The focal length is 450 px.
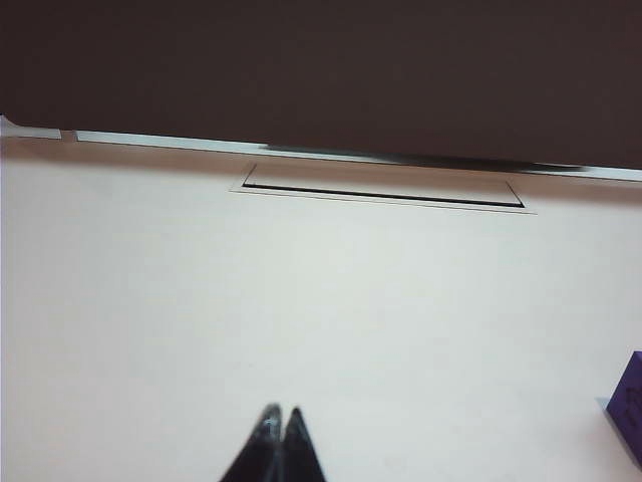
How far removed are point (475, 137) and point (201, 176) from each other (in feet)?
1.338

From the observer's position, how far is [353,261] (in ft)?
1.509

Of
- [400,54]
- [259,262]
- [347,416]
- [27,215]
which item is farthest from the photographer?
[400,54]

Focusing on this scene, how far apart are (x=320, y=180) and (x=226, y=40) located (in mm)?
233

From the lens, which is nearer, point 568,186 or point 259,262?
point 259,262

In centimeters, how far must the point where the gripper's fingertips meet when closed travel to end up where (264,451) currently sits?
1.0

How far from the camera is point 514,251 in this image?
1.621ft

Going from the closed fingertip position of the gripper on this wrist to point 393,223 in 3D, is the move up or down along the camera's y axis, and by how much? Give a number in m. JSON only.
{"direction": "up", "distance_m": 0.060}

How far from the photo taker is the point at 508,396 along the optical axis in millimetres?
312

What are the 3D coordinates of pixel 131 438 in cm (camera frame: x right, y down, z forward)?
(-11.7, 11.6, 27.1)

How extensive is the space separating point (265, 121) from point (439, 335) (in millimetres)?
461

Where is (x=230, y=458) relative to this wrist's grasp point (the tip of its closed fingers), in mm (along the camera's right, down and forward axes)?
(-48, 86, 167)

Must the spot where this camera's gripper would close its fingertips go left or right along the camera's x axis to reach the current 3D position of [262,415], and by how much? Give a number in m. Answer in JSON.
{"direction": "left", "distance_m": 0.033}

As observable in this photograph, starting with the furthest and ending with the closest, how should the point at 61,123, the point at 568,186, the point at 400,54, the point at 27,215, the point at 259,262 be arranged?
the point at 61,123
the point at 568,186
the point at 400,54
the point at 27,215
the point at 259,262

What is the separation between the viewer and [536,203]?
2.018ft

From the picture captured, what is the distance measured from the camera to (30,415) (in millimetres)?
282

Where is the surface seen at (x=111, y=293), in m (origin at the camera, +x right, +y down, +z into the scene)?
(-0.188, 0.044, 0.396)

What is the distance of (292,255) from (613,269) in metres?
0.328

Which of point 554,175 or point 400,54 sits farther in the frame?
point 554,175

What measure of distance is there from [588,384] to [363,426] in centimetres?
16.8

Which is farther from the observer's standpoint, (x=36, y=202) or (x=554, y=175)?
(x=554, y=175)

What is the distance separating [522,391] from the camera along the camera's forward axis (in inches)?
12.47

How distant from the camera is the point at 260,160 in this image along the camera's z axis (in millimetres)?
722

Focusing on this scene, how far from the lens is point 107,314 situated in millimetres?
370

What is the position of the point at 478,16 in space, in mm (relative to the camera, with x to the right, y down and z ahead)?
(195, -294, 598)

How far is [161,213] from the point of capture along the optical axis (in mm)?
537

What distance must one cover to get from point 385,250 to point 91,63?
20.60 inches
